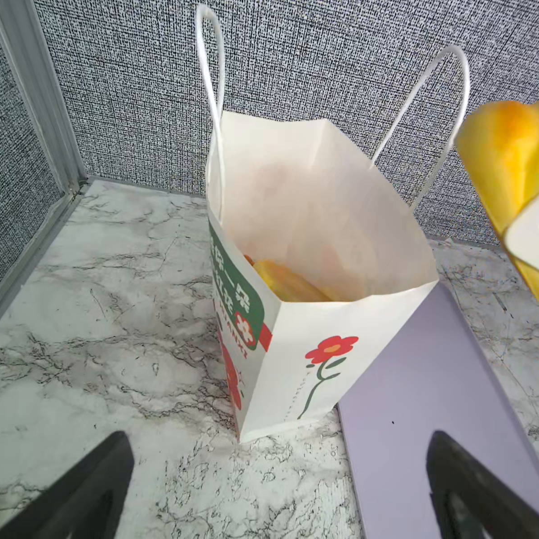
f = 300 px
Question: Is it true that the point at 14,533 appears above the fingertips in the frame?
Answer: no

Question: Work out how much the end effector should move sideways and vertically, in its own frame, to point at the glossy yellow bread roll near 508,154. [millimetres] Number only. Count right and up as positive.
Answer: (87, 75)

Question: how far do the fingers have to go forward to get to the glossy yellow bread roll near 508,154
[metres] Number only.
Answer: 0.056

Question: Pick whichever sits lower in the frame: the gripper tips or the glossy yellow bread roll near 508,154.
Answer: the gripper tips

